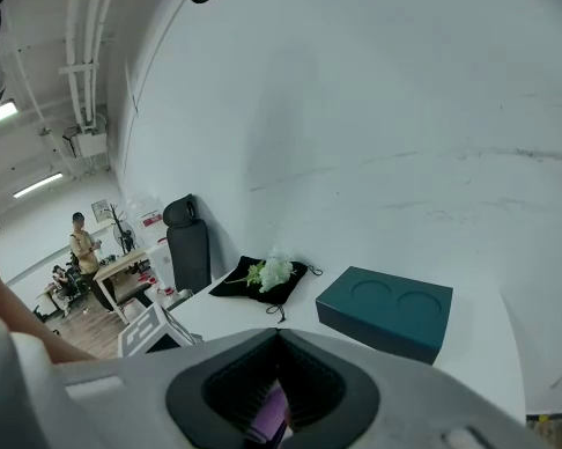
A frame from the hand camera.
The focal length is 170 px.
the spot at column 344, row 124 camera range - 38 cm
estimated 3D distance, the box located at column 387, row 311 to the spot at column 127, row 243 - 423 cm
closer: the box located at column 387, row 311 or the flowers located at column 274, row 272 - The box
